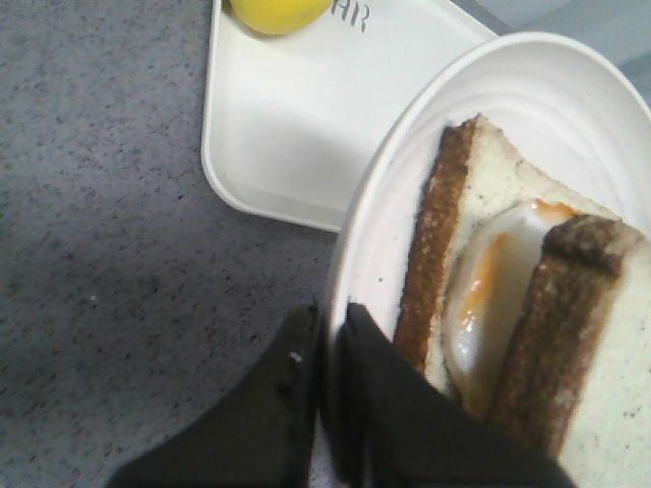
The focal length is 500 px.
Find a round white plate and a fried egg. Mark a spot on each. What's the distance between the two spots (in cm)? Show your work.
Round white plate: pixel (549, 92), depth ≈ 17.9 cm
Fried egg: pixel (498, 295), depth ≈ 13.7 cm
Gap across the image ≈ 7.4 cm
Depth gap = 17.9 - 13.7 = 4.2 cm
Total distance = sqrt(gap across the image^2 + depth gap^2) = sqrt(7.4^2 + 4.2^2) = 8.5 cm
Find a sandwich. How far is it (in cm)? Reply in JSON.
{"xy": [437, 255], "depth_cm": 14.5}
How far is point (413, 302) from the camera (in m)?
0.146
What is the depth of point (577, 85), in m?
0.178
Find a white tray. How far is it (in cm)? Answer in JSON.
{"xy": [306, 122], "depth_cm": 35.4}
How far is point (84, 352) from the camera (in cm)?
23.2
